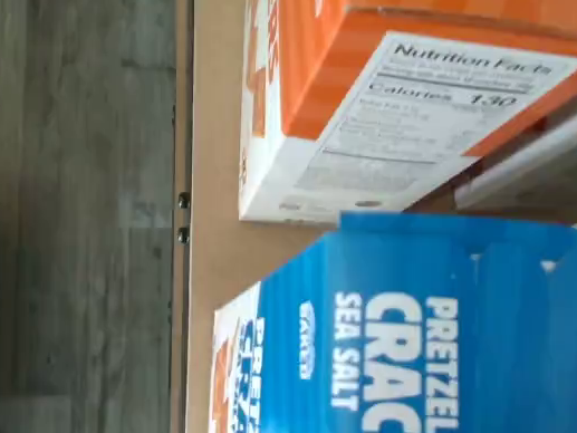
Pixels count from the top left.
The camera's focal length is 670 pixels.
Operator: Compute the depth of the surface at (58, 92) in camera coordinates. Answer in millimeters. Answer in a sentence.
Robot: The range from the camera to the surface at (58, 92) is 1079 mm.
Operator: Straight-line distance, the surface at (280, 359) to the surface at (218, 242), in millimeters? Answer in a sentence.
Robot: distance from the surface at (280, 359) to the surface at (218, 242) is roughly 179 mm
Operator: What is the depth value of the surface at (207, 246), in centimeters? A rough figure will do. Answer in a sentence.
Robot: The camera sees the surface at (207, 246) at a depth of 34 cm.
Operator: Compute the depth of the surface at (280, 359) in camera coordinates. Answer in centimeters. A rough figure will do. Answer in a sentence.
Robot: Along the camera's viewing axis, the surface at (280, 359) is 16 cm out.
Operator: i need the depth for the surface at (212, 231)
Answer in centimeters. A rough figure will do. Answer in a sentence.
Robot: The surface at (212, 231) has a depth from the camera of 34 cm.
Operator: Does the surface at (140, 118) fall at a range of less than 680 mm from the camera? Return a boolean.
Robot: false
